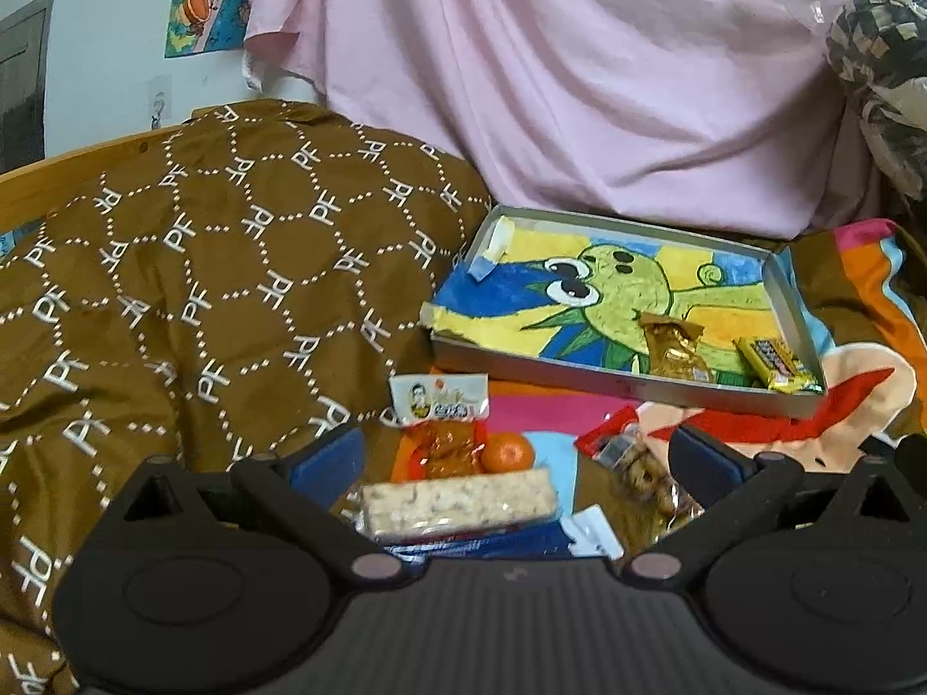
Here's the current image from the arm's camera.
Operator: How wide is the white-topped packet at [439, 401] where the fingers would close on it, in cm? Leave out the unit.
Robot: 3.5
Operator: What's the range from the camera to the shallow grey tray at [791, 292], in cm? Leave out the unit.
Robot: 46.4
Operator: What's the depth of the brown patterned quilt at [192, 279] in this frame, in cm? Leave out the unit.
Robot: 32.9
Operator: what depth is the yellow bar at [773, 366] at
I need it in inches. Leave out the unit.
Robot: 14.8
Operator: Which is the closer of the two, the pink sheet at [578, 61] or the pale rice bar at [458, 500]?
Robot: pale rice bar
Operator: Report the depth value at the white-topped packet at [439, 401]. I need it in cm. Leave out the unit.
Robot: 35.3
